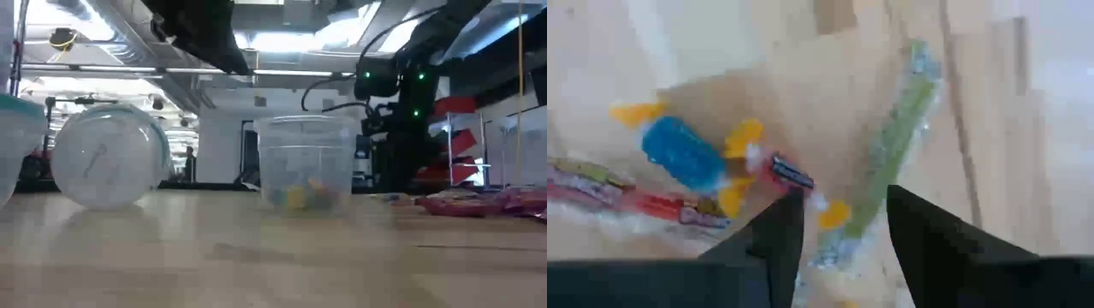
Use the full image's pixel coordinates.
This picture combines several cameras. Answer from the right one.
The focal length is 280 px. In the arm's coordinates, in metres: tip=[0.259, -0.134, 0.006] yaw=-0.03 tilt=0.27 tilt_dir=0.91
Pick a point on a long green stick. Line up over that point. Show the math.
Long green stick: at (889, 146)
Going straight down, the gripper lands at: (849, 202)
Offset right in the image ≈ 0.012 m
Offset up in the image ≈ 0.022 m
Image right, in the arm's axes = (cos(yaw), sin(yaw)) = (cos(-0.03), sin(-0.03)) = (1.000, -0.030)
Image up, in the arm's axes = (-sin(yaw), cos(yaw)) = (0.030, 1.000)
Move = offset right × image right + offset up × image up = 0.012 × (1.000, -0.030) + 0.022 × (0.030, 1.000) = (0.013, 0.022) m
New position = tip + move = (0.259, -0.134) + (0.013, 0.022) = (0.272, -0.112) m
Length of the move = √(0.013² + 0.022²) = 0.026 m
Lined up already (within 0.02 m)? 0.026 ≥ 0.02, so no
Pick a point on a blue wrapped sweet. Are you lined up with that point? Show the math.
Blue wrapped sweet: at (687, 160)
Going straight down, the gripper lands at: (849, 202)
Offset right in the image ≈ -0.055 m
Offset up in the image ≈ 0.020 m
Image right, in the arm's axes = (cos(yaw), sin(yaw)) = (cos(-0.03), sin(-0.03)) = (1.000, -0.030)
Image up, in the arm's axes = (-sin(yaw), cos(yaw)) = (0.030, 1.000)
Move = offset right × image right + offset up × image up = -0.055 × (1.000, -0.030) + 0.020 × (0.030, 1.000) = (-0.054, 0.022) m
New position = tip + move = (0.259, -0.134) + (-0.054, 0.022) = (0.205, -0.112) m
Length of the move = √((-0.054)² + 0.022²) = 0.058 m
Lined up (within 0.02 m)? 0.058 ≥ 0.02, so no
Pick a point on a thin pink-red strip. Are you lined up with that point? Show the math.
Thin pink-red strip: at (624, 199)
Going straight down, the gripper lands at: (849, 202)
Offset right in the image ≈ -0.074 m
Offset up in the image ≈ 0.009 m
Image right, in the arm's axes = (cos(yaw), sin(yaw)) = (cos(-0.03), sin(-0.03)) = (1.000, -0.030)
Image up, in the arm's axes = (-sin(yaw), cos(yaw)) = (0.030, 1.000)
Move = offset right × image right + offset up × image up = -0.074 × (1.000, -0.030) + 0.009 × (0.030, 1.000) = (-0.074, 0.011) m
New position = tip + move = (0.259, -0.134) + (-0.074, 0.011) = (0.185, -0.123) m
Length of the move = √((-0.074)² + 0.011²) = 0.075 m
Lined up (within 0.02 m)? 0.075 ≥ 0.02, so no
